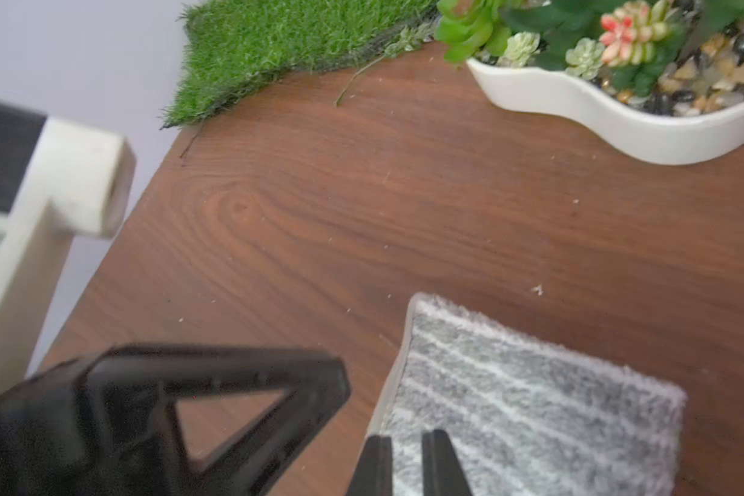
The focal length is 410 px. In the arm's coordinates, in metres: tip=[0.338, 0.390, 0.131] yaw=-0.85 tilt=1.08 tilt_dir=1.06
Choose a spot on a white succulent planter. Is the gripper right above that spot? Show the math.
White succulent planter: pixel (664, 140)
Going straight down, the gripper lands at: (514, 463)
Offset right in the picture: about 0.085 m
Offset up in the picture: about 0.114 m
Picture right, in the arm's axes = (cos(yaw), sin(yaw)) = (cos(-0.85), sin(-0.85)) = (0.660, -0.751)
Picture up, in the arm's axes = (-sin(yaw), cos(yaw)) = (0.751, 0.660)
Move = offset right * picture right + offset up * picture up = 0.085 * (0.660, -0.751) + 0.114 * (0.751, 0.660) = (0.142, 0.011) m
Goal = tip + move = (0.338, 0.390) + (0.142, 0.011) = (0.480, 0.401) m
Length of the move = sqrt(0.142^2 + 0.011^2) = 0.142 m
Lined up (within 0.02 m)? 0.142 >= 0.02, so no
